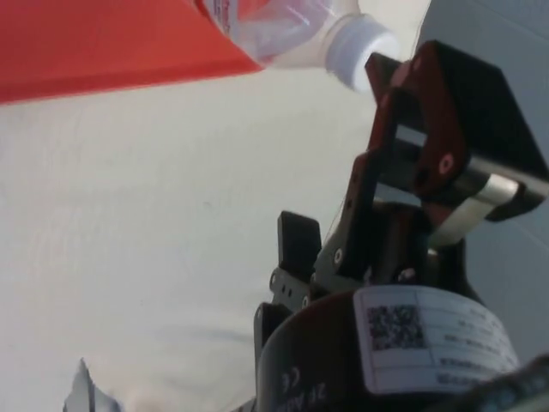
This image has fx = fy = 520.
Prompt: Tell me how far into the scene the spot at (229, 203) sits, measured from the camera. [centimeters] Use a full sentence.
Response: The spot at (229, 203) is at a depth of 63.7 centimeters.

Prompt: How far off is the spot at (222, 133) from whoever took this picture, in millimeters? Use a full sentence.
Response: The range from the camera to the spot at (222, 133) is 553 millimeters.

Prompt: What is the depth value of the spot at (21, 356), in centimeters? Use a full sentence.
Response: Looking through the camera, the spot at (21, 356) is about 58.6 centimeters away.

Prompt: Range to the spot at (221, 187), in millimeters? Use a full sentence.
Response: The spot at (221, 187) lies at roughly 609 millimeters from the camera.

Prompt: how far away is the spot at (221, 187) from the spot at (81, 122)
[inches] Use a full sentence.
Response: The 3D distance between the spot at (81, 122) and the spot at (221, 187) comes to 7.9 inches.

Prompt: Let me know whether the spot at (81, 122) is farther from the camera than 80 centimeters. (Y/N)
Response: N

